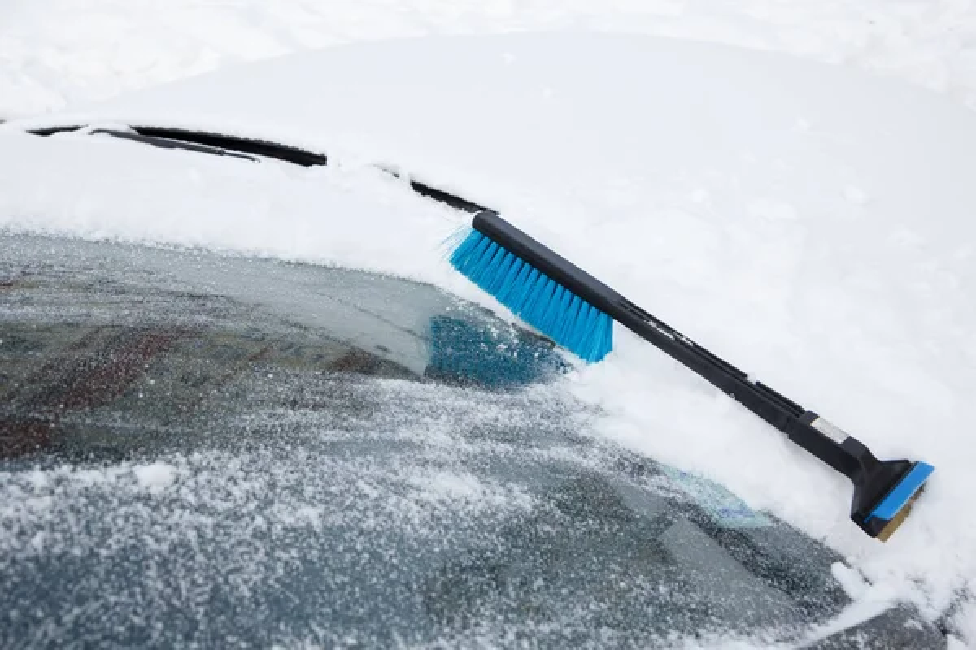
length (the snow brush) ... 23in
the blue bristle longest visible dimension ... 8in
the black brush handle actual length ... 19in
straight-line distance the blue bristle at column 535, row 296 to the black brush handle at column 693, row 356 ... 8in
